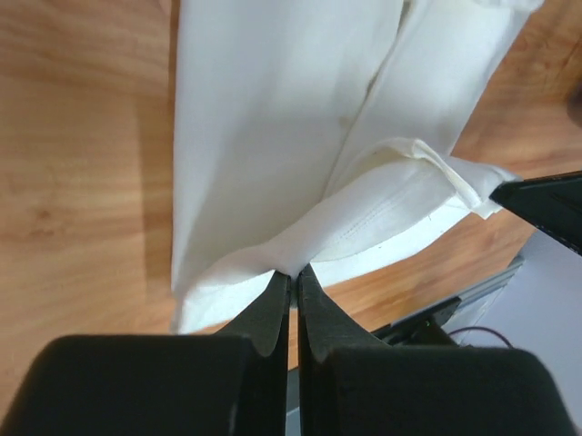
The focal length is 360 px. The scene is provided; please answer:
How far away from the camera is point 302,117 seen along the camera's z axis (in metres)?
0.207

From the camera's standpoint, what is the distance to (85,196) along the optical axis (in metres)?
0.172

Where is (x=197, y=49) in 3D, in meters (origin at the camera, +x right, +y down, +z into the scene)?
(-0.044, -0.075, 0.155)

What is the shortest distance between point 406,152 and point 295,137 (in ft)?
0.226

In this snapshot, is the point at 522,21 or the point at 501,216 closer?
the point at 522,21

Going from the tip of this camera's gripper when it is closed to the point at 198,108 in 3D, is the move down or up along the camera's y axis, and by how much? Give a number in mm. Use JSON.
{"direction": "up", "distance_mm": 75}

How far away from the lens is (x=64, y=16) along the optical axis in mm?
127

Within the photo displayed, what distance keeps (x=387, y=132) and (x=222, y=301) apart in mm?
166

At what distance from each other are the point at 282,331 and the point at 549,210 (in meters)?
0.252

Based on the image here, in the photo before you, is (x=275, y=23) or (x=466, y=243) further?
(x=466, y=243)

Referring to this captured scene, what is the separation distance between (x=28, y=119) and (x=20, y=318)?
4.63 inches

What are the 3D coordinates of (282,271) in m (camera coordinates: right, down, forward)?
(-0.005, 0.018, 0.129)

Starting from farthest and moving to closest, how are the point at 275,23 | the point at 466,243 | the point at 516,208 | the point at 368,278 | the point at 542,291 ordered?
the point at 542,291 > the point at 466,243 > the point at 368,278 > the point at 516,208 > the point at 275,23

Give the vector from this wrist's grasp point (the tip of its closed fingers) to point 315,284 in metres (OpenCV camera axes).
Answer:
(0.007, 0.000, -0.034)

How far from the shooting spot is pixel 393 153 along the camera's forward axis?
0.743ft

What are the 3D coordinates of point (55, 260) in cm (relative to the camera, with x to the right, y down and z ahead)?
(-12.7, 2.1, 18.3)

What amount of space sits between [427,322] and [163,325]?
44.1 cm

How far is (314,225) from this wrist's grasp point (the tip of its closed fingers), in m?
0.032

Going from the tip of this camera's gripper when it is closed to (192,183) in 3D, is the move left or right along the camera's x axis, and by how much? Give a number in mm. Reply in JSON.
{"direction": "left", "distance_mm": 57}

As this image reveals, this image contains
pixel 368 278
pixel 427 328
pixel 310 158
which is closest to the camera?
pixel 310 158

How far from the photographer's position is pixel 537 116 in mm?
367

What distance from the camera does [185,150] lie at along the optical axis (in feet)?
0.599

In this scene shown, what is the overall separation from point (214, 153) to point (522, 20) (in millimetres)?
235

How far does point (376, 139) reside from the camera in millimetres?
246

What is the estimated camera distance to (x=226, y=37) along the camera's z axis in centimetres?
15.8

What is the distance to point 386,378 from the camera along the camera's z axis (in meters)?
0.031

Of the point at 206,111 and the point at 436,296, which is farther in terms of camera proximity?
the point at 436,296
